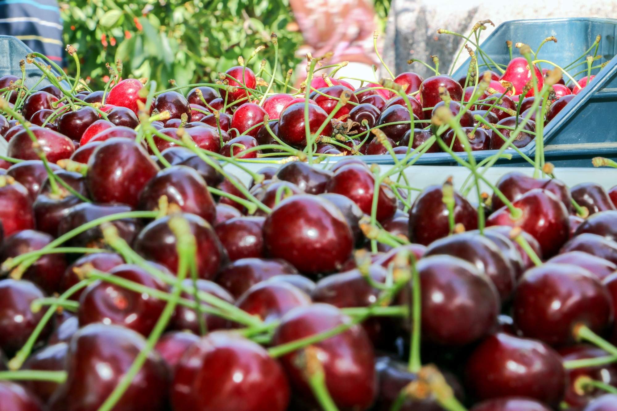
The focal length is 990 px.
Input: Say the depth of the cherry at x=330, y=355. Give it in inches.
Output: approximately 8.2 in
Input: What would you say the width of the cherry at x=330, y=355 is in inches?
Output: approximately 1.0 in
